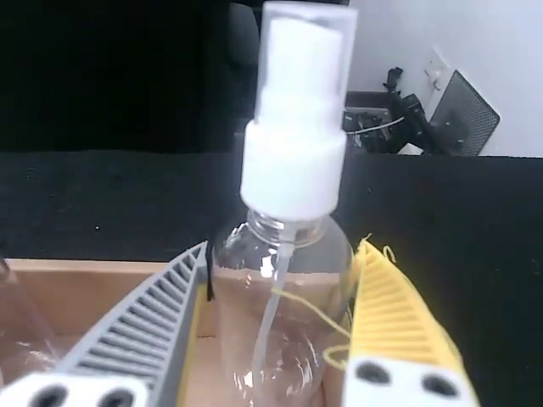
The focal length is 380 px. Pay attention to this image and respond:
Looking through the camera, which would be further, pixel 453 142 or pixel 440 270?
pixel 453 142

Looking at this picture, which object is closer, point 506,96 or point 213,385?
point 213,385

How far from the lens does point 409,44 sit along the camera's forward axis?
1.474 m

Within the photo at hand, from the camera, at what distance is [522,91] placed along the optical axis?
3.076ft

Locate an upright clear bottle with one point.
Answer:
(288, 306)

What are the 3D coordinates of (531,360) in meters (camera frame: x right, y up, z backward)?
(0.142, -0.086, -0.201)

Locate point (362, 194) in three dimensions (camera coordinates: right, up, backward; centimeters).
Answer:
(7.5, 0.2, -28.7)

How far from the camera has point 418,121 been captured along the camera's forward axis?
1379 millimetres

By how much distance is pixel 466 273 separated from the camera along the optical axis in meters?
0.242

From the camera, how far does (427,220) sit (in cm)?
27.3

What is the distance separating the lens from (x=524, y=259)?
252 mm

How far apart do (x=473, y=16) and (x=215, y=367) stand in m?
1.264

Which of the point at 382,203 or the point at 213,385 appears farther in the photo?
the point at 382,203

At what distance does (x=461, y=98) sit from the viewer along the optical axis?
1.180 metres

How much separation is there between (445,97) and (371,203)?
1158 millimetres

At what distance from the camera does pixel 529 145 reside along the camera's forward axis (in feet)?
2.992

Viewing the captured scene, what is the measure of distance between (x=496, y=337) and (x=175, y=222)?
204 mm

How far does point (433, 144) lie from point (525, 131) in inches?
16.37
